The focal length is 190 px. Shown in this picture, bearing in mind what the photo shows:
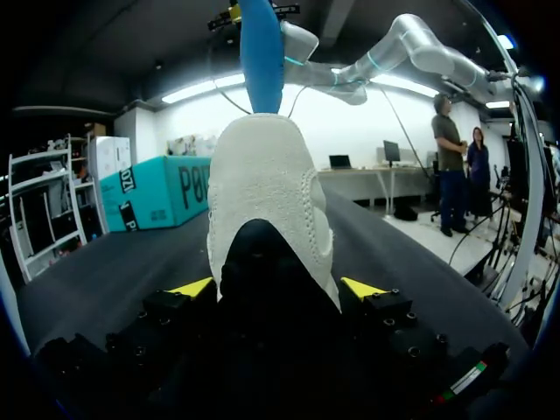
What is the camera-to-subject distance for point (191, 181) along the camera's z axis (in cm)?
43.0

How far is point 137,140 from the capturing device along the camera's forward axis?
2.517 m

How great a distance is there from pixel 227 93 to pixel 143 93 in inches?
71.21

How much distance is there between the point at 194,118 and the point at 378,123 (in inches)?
138.66

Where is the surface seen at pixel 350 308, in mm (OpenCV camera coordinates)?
(38, 50, 85)

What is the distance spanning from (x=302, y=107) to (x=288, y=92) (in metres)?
0.394

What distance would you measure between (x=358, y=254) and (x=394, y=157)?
3297 millimetres

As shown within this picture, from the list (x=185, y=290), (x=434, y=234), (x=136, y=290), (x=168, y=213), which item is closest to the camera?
(x=185, y=290)

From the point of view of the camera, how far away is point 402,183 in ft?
9.876

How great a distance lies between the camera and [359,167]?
2.709m

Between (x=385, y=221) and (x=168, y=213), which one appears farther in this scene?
(x=168, y=213)

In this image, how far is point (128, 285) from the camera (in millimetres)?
144

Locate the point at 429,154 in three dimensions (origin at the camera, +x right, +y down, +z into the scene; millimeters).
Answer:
(3265, -1313, 2872)

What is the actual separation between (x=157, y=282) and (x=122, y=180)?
341 millimetres

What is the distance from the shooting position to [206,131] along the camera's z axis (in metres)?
3.010

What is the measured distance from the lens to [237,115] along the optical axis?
9.621 feet

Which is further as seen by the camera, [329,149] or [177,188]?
[329,149]

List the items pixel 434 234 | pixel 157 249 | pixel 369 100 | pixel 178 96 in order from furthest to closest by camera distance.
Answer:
pixel 369 100
pixel 178 96
pixel 434 234
pixel 157 249

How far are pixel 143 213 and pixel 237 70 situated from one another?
309.9 cm

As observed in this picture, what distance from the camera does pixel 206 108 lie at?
9.555 ft

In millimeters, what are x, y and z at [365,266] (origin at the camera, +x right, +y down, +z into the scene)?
(83, 50, 160)

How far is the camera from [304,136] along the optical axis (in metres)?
2.980

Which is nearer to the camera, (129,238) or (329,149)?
(129,238)
